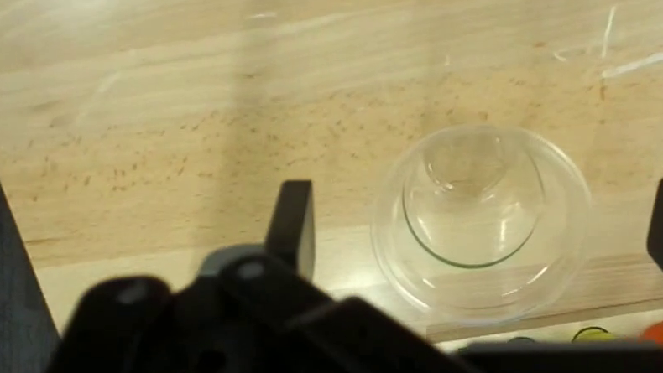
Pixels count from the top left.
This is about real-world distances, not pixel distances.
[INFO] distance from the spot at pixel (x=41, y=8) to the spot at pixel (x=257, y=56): 131 mm
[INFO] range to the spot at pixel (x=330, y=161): 373 mm
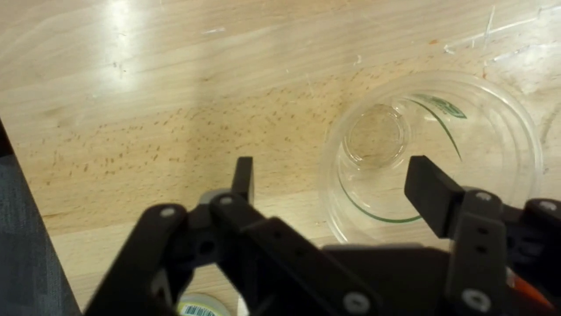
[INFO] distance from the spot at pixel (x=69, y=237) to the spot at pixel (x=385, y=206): 277 mm
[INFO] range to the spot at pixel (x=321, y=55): 236 mm
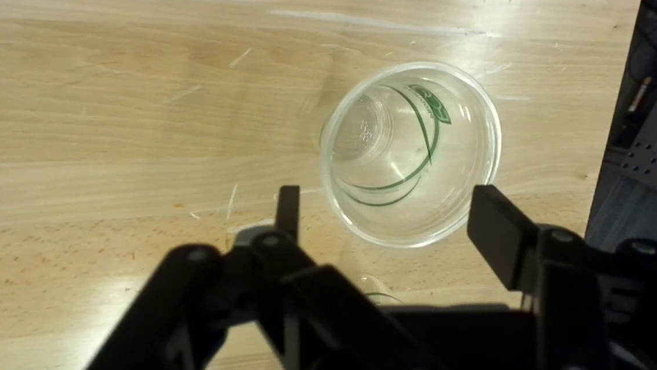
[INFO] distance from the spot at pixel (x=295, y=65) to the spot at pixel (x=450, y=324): 236 mm
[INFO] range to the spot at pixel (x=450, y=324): 89 mm
